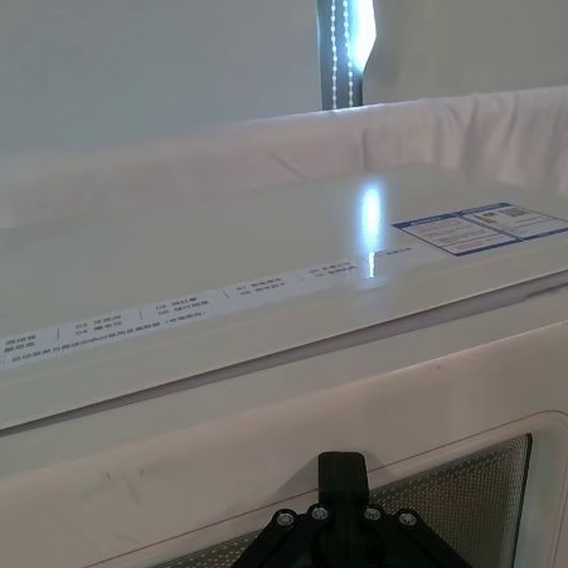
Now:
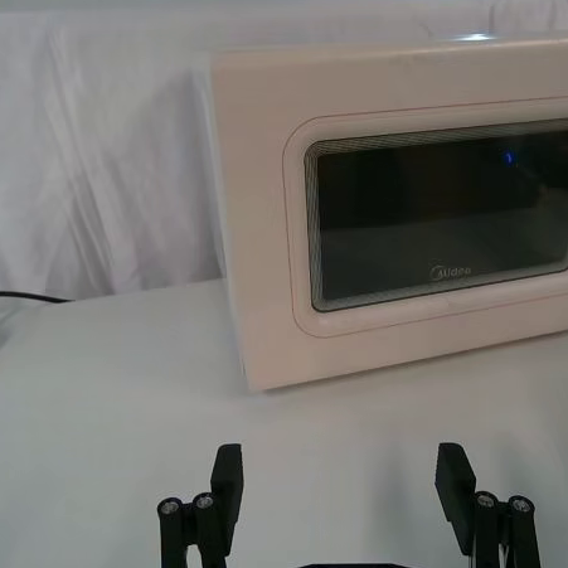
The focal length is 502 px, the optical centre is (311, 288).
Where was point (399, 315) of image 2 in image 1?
out of view
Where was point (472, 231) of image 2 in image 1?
out of view
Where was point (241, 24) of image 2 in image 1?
[16, 187]
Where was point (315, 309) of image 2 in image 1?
out of view
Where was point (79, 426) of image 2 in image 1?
out of view
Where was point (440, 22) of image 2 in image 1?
[300, 154]
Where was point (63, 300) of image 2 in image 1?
out of view
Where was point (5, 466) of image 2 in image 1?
out of view
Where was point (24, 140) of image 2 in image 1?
out of view
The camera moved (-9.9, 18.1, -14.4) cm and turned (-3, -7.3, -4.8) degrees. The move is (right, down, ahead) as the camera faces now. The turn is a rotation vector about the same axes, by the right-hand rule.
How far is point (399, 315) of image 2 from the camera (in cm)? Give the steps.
Match in image 1: out of view, so can't triangulate
Depth by eye: about 38.8 cm
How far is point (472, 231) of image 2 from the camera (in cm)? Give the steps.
Match in image 1: out of view, so can't triangulate
Depth by eye: about 37.8 cm
